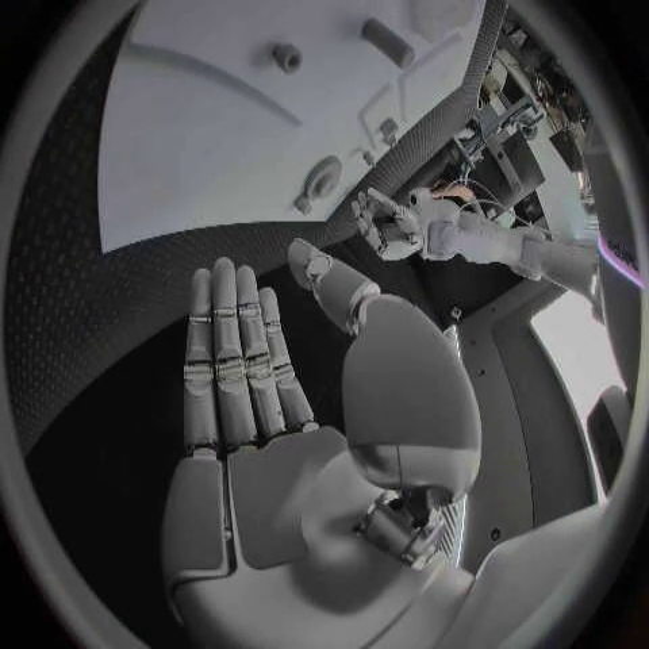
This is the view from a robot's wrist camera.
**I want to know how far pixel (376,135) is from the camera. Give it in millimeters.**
209 mm from the camera.

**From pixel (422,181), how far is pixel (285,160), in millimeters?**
The distance is about 1484 mm.

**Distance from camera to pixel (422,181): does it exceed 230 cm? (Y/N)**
N

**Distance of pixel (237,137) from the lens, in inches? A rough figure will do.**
Approximately 4 in.

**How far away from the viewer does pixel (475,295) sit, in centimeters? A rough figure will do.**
Estimated at 211 cm.

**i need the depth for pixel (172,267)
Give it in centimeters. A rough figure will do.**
It's 15 cm away.

